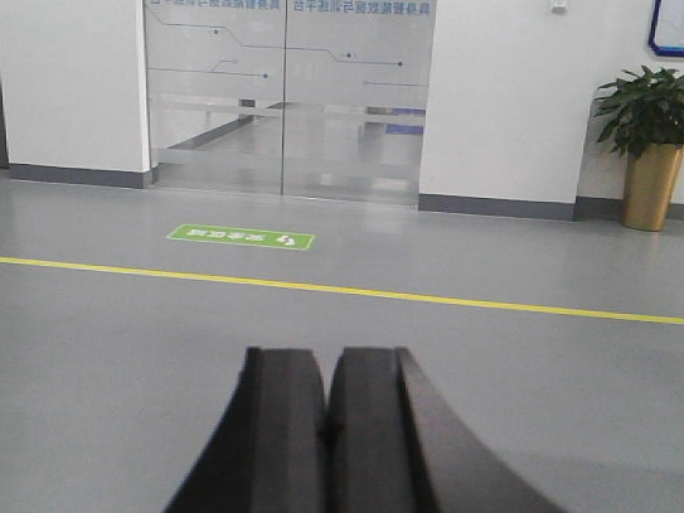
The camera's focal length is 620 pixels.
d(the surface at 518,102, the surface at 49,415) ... 10.0ft
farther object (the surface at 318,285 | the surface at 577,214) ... the surface at 577,214
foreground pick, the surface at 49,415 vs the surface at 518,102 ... the surface at 49,415
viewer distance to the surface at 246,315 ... 7.8ft
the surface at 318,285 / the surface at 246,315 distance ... 1.4ft
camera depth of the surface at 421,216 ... 12.5ft
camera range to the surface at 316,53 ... 12.5ft
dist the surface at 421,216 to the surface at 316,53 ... 4.0ft
